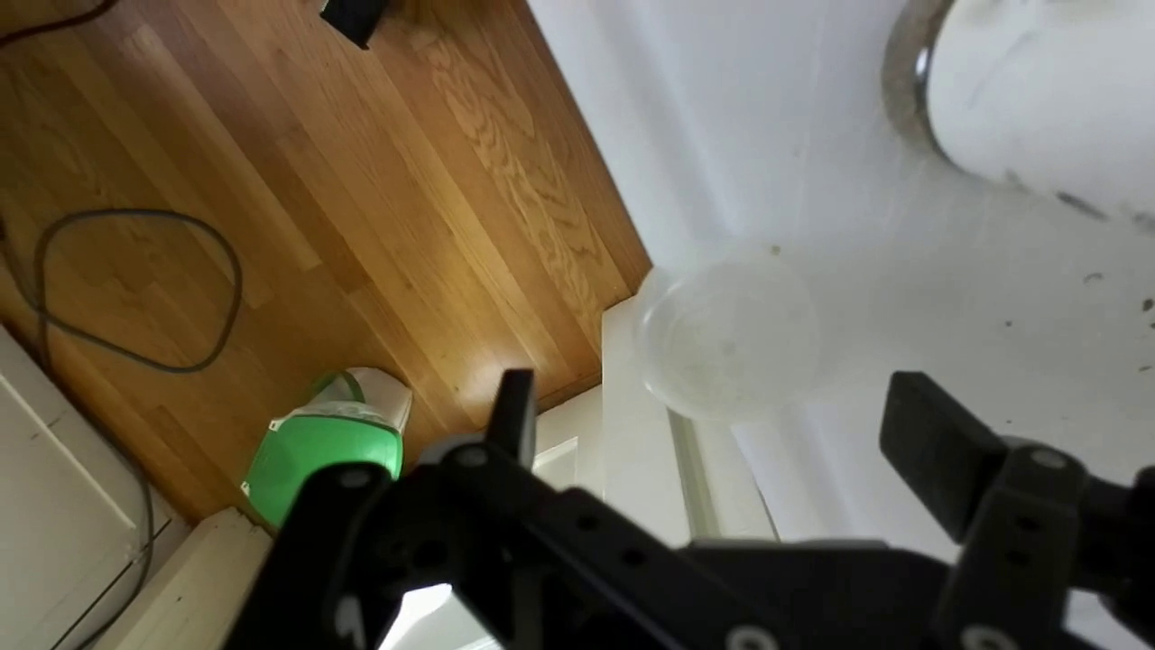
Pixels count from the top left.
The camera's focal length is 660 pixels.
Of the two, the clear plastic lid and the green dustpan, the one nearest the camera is the clear plastic lid.
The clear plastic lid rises 2.0 cm from the countertop.
